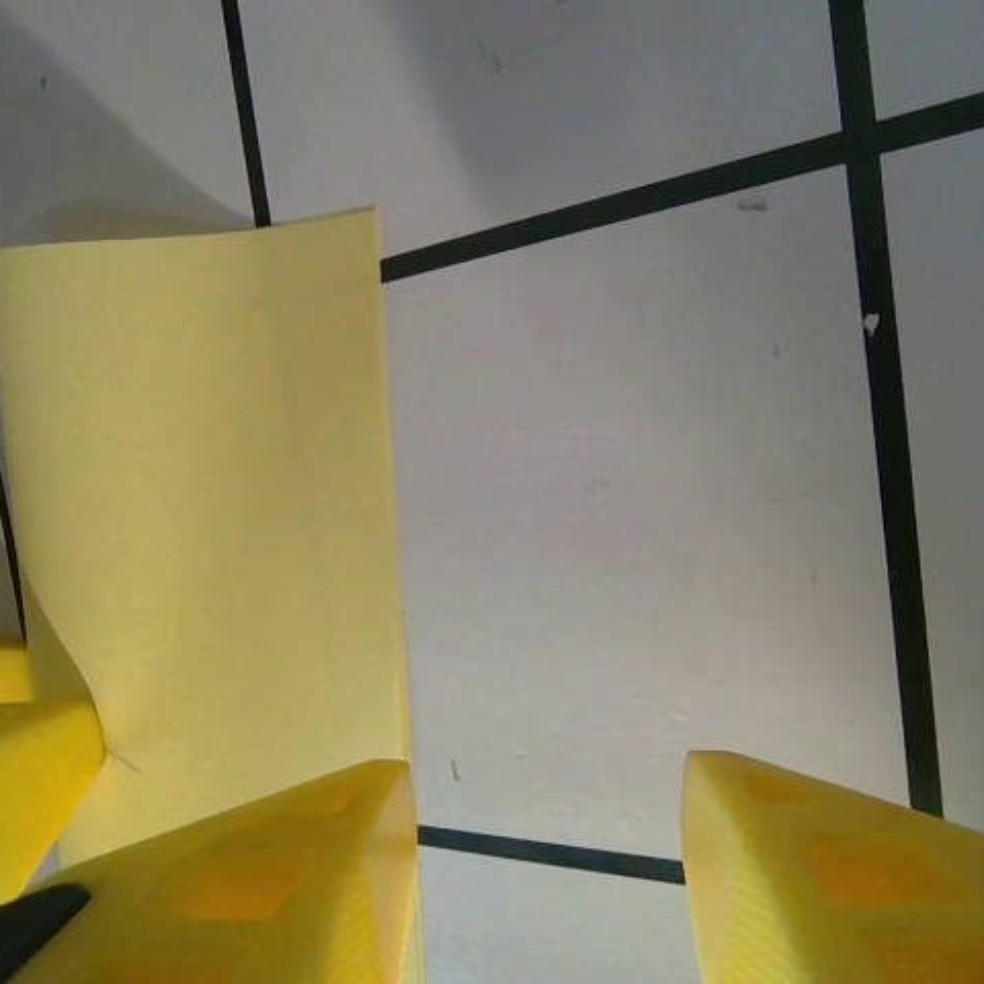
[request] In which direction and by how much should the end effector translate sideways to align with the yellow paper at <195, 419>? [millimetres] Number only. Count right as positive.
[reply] -68
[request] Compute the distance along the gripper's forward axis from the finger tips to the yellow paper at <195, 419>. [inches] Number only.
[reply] 3.3
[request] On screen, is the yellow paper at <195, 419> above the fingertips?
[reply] yes
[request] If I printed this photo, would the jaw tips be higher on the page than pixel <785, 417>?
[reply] no
